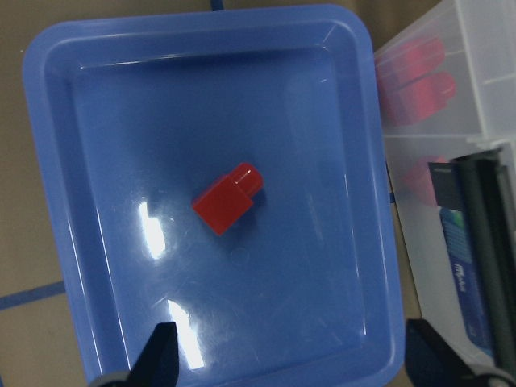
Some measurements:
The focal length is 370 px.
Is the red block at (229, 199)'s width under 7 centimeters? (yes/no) yes
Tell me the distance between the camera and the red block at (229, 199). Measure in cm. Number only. 28.1
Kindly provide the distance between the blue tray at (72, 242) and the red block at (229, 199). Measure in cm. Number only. 11.3
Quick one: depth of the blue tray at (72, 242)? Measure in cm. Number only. 25.6
